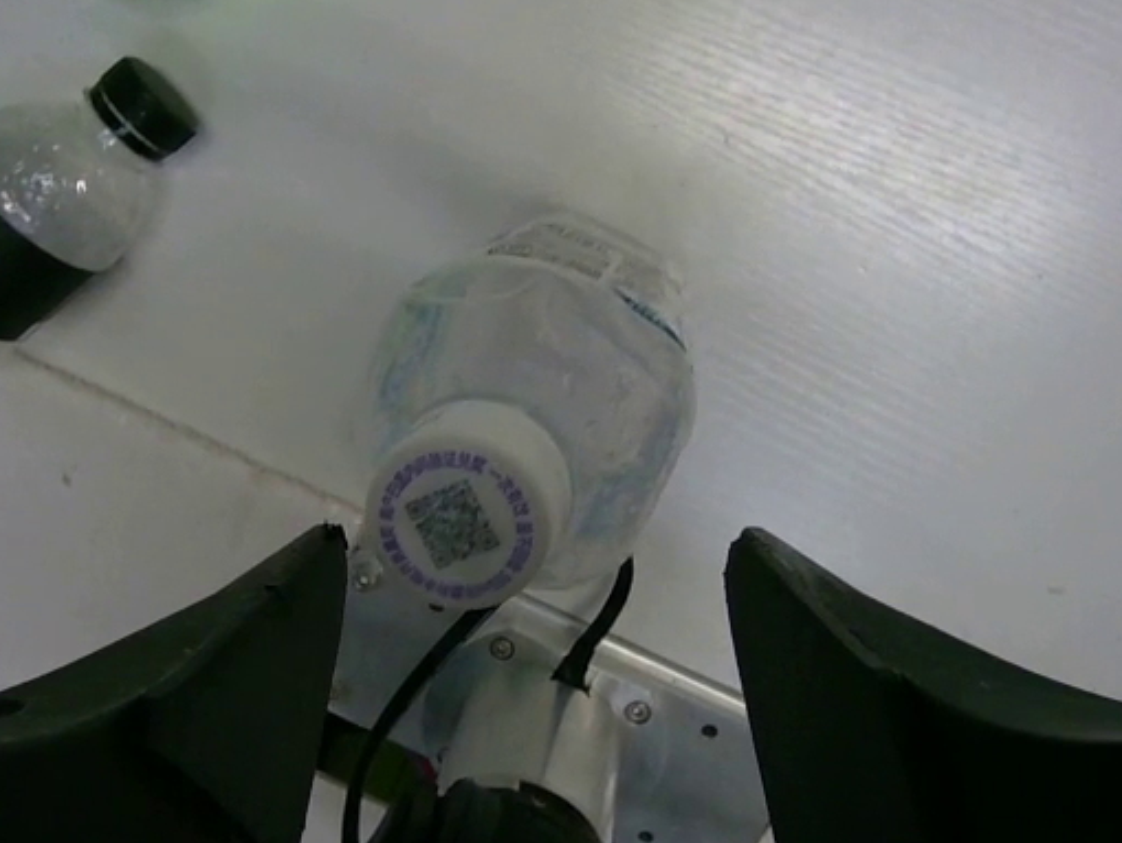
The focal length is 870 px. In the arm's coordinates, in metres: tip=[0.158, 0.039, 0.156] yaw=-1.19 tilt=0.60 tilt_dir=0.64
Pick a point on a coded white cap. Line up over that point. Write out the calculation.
Coded white cap: at (465, 518)
Spot straight below the gripper: (534, 545)
Error right in the picture ≈ -0.006 m
Error up in the picture ≈ 0.013 m
Picture right, in the arm's axes = (cos(yaw), sin(yaw)) = (cos(-1.19), sin(-1.19)) = (0.372, -0.928)
Picture up, in the arm's axes = (-sin(yaw), cos(yaw)) = (0.928, 0.372)
Move = error right · picture right + error up · picture up = -0.006 · (0.372, -0.928) + 0.013 · (0.928, 0.372) = (0.010, 0.010) m
Goal = tip + move = (0.158, 0.039) + (0.010, 0.010) = (0.168, 0.049) m
Length of the move = √(0.010² + 0.010²) = 0.014 m
Lined up already (within 0.02 m)? 0.014 < 0.02, so yes
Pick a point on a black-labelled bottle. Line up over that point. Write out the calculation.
Black-labelled bottle: at (20, 201)
Spot straight below the gripper: (534, 545)
Error right in the picture ≈ -0.189 m
Error up in the picture ≈ 0.054 m
Picture right, in the arm's axes = (cos(yaw), sin(yaw)) = (cos(-1.19), sin(-1.19)) = (0.372, -0.928)
Picture up, in the arm's axes = (-sin(yaw), cos(yaw)) = (0.928, 0.372)
Move = error right · picture right + error up · picture up = -0.189 · (0.372, -0.928) + 0.054 · (0.928, 0.372) = (-0.020, 0.195) m
Goal = tip + move = (0.158, 0.039) + (-0.020, 0.195) = (0.138, 0.234) m
Length of the move = √((-0.020)² + 0.195²) = 0.196 m
Lined up already (within 0.02 m)? 0.196 ≥ 0.02, so no
